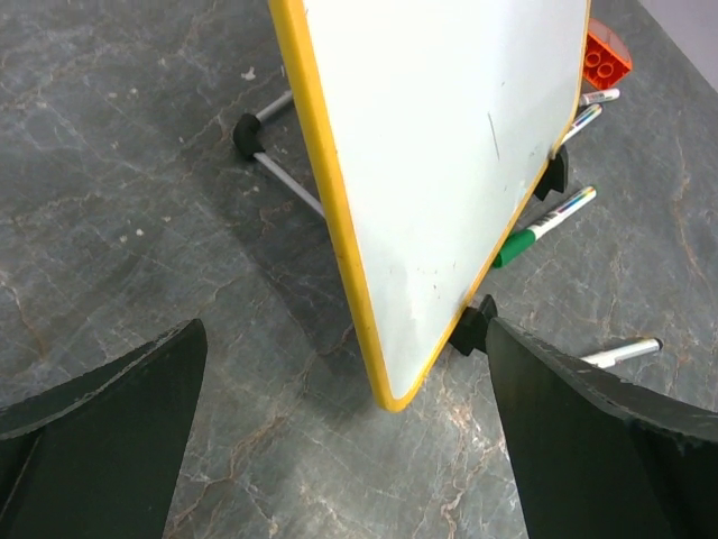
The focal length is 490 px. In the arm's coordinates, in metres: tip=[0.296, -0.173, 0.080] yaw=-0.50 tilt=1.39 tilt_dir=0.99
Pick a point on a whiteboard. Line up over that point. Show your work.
Whiteboard: pixel (435, 81)
Where the gripper would land: (282, 388)
Offset right in the picture ≈ 0.019 m
Offset up in the picture ≈ 0.082 m
Picture right, in the arm's axes = (cos(yaw), sin(yaw)) = (cos(-0.50), sin(-0.50)) = (0.878, -0.479)
Picture up, in the arm's axes = (-sin(yaw), cos(yaw)) = (0.479, 0.878)
Move = offset right * picture right + offset up * picture up = 0.019 * (0.878, -0.479) + 0.082 * (0.479, 0.878) = (0.056, 0.063) m
Goal = tip + move = (0.296, -0.173) + (0.056, 0.063) = (0.352, -0.110) m
Distance to move = sqrt(0.056^2 + 0.063^2) = 0.084 m
Lined up to begin with (within 0.02 m)? 0.084 >= 0.02, so no
